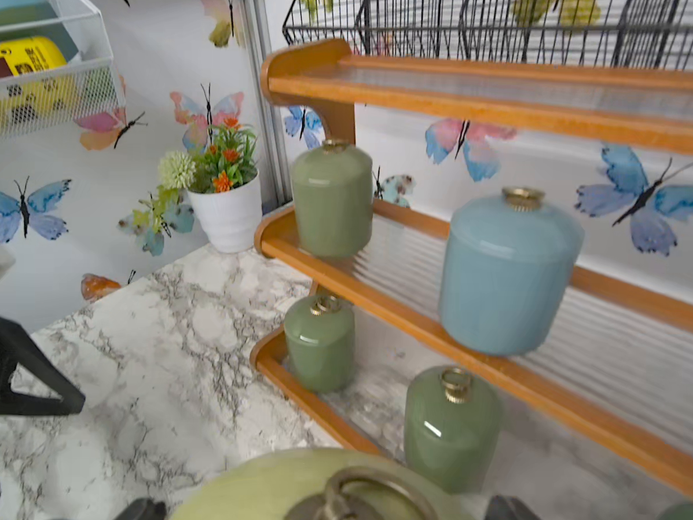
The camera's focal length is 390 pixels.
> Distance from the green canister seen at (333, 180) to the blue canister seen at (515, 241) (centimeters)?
15.6 centimeters
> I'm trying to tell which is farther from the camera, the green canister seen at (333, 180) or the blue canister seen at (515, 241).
The green canister
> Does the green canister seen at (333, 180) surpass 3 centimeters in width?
Yes
